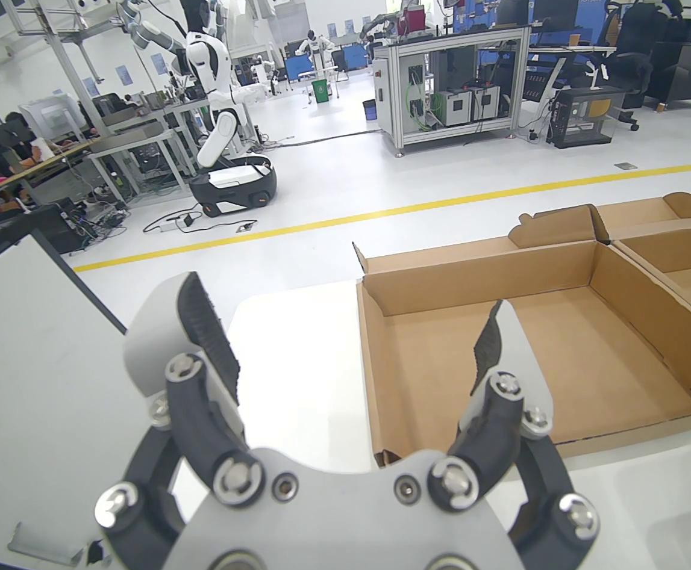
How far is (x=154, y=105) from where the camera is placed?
10.763 feet

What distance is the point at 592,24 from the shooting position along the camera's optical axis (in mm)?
3008

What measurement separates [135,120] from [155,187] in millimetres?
765

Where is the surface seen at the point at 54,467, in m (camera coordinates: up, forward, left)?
(-0.239, 0.340, 0.382)

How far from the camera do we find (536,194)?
74.91 inches

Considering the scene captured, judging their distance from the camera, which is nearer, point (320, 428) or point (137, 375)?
point (137, 375)

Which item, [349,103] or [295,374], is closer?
[295,374]

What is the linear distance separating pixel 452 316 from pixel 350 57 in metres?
6.813

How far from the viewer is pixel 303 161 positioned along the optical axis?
322.9 cm

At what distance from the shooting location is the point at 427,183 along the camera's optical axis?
2.307 m

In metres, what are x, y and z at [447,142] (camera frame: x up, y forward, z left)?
(1.436, 2.883, -1.028)

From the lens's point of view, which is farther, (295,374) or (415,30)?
(415,30)

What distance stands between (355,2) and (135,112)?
13.807ft

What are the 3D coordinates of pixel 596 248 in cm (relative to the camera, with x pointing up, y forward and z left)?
(4.7, 35.9, -32.5)

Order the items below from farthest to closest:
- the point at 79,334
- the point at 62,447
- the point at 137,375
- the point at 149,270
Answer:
the point at 149,270 > the point at 79,334 > the point at 62,447 > the point at 137,375

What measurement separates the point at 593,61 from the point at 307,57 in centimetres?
506.2

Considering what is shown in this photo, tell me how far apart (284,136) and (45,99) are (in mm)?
2672

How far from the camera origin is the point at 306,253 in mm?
1846

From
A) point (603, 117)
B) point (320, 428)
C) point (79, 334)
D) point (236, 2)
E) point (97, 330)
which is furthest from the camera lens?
point (236, 2)

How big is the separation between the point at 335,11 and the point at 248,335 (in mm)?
6697

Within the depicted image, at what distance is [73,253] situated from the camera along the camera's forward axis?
257.9cm

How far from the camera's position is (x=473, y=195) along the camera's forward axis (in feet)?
6.687

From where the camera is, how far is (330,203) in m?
2.331
